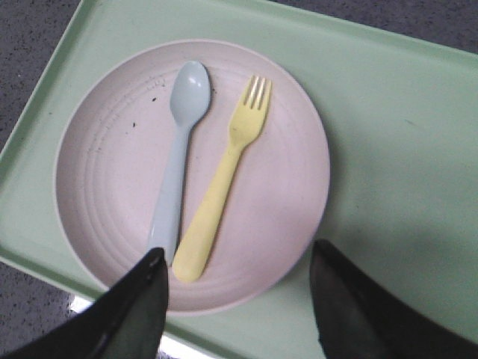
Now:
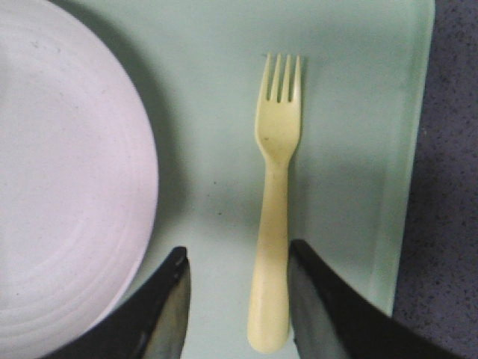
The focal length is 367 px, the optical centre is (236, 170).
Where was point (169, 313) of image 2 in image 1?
on the gripper
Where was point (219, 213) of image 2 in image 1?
[358, 227]
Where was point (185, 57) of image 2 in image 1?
[349, 110]
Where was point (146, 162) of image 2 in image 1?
[320, 173]
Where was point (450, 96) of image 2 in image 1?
out of view
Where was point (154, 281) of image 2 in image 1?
on the gripper
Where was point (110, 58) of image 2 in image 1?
[311, 100]
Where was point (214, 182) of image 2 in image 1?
[357, 203]
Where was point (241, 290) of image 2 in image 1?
hidden
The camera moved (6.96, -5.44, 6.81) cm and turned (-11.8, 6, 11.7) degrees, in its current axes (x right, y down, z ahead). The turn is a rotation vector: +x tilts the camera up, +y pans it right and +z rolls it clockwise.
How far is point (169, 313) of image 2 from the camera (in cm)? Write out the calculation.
Same point in image 1: it moves with the camera, so can't triangulate
Depth ≈ 8.5 cm
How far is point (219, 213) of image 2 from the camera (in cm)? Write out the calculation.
Same point in image 1: (358, 227)
Lens distortion: small
With the camera's turn undone = (358, 227) rotated by (11.8, -6, -11.7) degrees = (317, 130)
Shift in x = 317 - 219 = 98 px
Pixels from centre = 317 - 236 = 81 px
Depth = (focal length * move right - pixels from centre * move ahead) / shift = (367 * 6.96 - 81 * 6.81) / 98 = (2554.32 - 551.61) / 98 = 2002.71 / 98 = 20.4 cm
